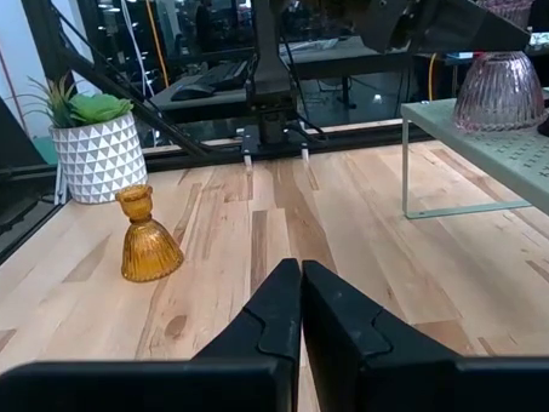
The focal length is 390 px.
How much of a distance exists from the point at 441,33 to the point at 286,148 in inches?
18.73

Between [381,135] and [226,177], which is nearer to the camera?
[226,177]

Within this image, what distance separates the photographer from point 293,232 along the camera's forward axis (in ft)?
1.623

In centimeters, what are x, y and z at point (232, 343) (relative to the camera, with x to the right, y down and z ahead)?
(-0.7, 2.2, 6.2)

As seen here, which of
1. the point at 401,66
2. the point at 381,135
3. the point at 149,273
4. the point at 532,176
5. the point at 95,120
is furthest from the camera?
the point at 401,66

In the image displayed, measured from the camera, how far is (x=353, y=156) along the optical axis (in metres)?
0.728

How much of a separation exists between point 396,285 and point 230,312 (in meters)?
0.159

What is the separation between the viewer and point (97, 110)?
2.028ft

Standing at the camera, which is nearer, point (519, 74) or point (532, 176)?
point (532, 176)

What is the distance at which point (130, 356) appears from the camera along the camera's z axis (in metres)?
0.327

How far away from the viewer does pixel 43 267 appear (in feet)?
1.566

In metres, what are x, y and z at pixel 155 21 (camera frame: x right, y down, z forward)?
(-0.709, -1.103, 2.340)

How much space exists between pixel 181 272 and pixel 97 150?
303 mm

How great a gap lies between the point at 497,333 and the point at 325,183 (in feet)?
1.175

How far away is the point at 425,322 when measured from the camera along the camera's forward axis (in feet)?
1.075

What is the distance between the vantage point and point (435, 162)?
65.3 cm

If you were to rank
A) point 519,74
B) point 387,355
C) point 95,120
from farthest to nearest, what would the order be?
point 95,120
point 519,74
point 387,355

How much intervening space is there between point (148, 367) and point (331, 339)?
0.150ft

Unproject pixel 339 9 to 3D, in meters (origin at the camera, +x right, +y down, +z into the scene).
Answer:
(0.051, -0.155, 0.309)

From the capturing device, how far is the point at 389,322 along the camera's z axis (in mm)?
68

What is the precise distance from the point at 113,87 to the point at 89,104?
96mm

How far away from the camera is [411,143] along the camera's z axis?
75.6 centimetres

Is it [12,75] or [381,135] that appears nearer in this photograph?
[381,135]
